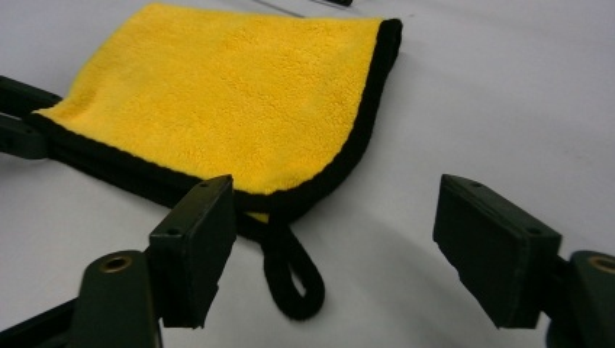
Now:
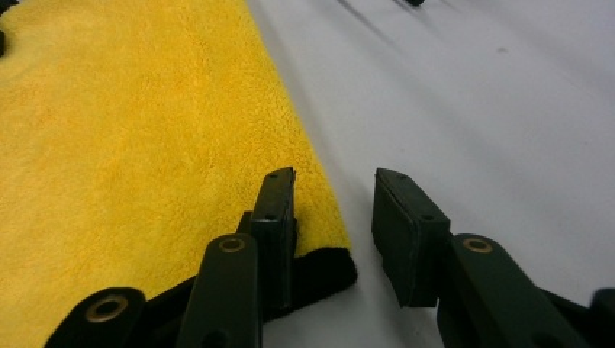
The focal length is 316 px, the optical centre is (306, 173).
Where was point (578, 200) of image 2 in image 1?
[487, 78]
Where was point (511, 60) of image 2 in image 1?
[420, 18]
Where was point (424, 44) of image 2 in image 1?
hidden
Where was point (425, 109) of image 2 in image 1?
hidden
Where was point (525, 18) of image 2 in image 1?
out of view
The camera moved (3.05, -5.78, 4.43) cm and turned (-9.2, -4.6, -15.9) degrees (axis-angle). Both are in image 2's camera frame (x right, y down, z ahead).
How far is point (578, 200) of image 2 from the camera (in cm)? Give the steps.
In image 1: (487, 78)
Lens distortion: small
Without the rotation = (487, 78) rotated by (9.2, 4.6, 15.9) degrees = (562, 78)
Shift in y = 78 - 200 = -122 px
Pixels from centre = 78 - 173 = -95 px
Depth = (focal length * move down - pixels from centre * move ahead) / shift = (316 * (-5.78) - (-95) * 4.43) / (-122) = (-1826.48 - (-420.85)) / (-122) = -1405.63 / (-122) = 11.5 cm
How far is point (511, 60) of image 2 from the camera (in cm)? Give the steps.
In image 1: (420, 18)
Lens distortion: small
Without the rotation = (420, 18) rotated by (9.2, 4.6, 15.9) degrees = (513, -11)
Shift in y = -11 - 60 = -71 px
Pixels from centre = -11 - 173 = -184 px
Depth = (focal length * move down - pixels from centre * move ahead) / shift = (316 * (-5.78) - (-184) * 4.43) / (-71) = (-1826.48 - (-815.12)) / (-71) = -1011.36 / (-71) = 14.2 cm
